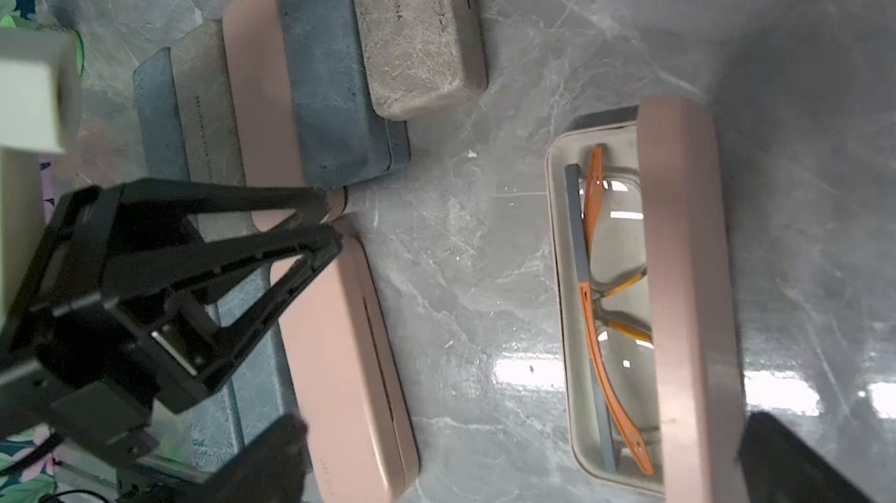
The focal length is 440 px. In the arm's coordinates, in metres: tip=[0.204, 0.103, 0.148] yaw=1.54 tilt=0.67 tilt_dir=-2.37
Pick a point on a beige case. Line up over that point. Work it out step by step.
Beige case: pixel (679, 384)
Going straight down, the gripper lands at: (651, 297)
Offset right in the image ≈ 0.025 m
Offset up in the image ≈ -0.005 m
Image right, in the arm's axes = (cos(yaw), sin(yaw)) = (cos(1.54), sin(1.54)) = (0.031, 1.000)
Image up, in the arm's axes = (-sin(yaw), cos(yaw)) = (-1.000, 0.031)
Move = offset right × image right + offset up × image up = 0.025 × (0.031, 1.000) + (-0.005) × (-1.000, 0.031) = (0.006, 0.025) m
Target = tip + move = (0.204, 0.103) + (0.006, 0.025) = (0.210, 0.128) m
Length of the move = √(0.006² + 0.025²) = 0.026 m
Lined up to begin with (within 0.02 m)? 0.026 ≥ 0.02, so no
